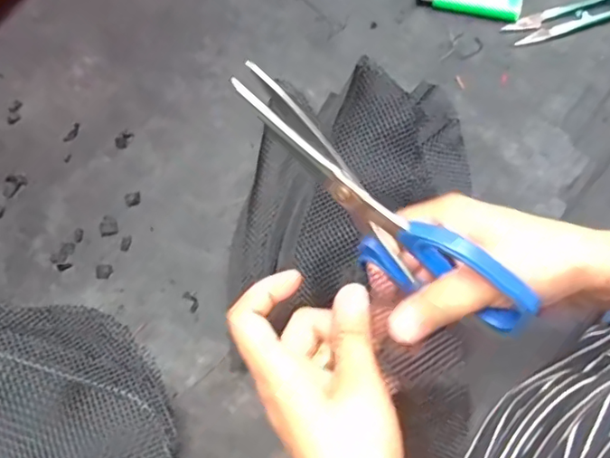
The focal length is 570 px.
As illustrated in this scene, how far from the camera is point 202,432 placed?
14.71 inches

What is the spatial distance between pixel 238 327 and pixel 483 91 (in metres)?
0.275

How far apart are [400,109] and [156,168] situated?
7.30 inches

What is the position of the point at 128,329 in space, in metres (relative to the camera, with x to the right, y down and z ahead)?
(-0.120, 0.069, 0.399)

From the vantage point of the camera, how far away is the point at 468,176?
1.364 feet

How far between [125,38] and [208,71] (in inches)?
2.86

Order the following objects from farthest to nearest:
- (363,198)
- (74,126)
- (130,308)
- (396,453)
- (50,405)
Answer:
(74,126) → (130,308) → (50,405) → (363,198) → (396,453)

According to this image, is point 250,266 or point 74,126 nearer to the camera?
point 250,266

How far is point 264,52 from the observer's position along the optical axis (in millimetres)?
461

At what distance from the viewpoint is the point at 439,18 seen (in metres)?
0.460

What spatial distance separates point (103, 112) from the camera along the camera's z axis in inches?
17.84

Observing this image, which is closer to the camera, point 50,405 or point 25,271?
point 50,405

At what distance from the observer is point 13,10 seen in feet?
1.615

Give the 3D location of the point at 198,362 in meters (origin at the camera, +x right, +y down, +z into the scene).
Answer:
(-0.071, 0.091, 0.390)

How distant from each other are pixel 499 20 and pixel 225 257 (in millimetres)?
282

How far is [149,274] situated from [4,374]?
0.107 m

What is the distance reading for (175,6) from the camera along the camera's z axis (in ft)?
1.569

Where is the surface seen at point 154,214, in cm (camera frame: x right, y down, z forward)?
(-10.7, -1.0, 42.4)

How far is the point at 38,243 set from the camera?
0.423 meters

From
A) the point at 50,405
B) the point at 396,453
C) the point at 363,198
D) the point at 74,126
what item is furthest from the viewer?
the point at 74,126

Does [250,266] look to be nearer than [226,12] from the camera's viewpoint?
Yes

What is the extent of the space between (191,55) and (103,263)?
0.174 metres

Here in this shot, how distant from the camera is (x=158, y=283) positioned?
1.340 feet
